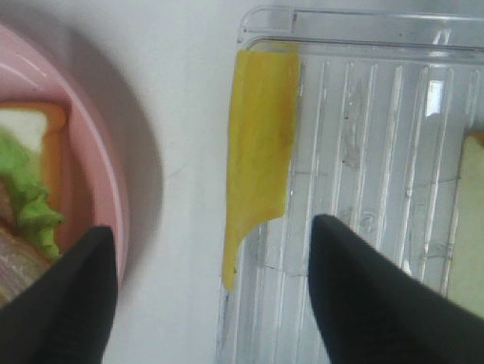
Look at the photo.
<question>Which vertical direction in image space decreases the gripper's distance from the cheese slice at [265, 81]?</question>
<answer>up</answer>
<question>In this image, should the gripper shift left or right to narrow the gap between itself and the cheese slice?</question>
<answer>right</answer>
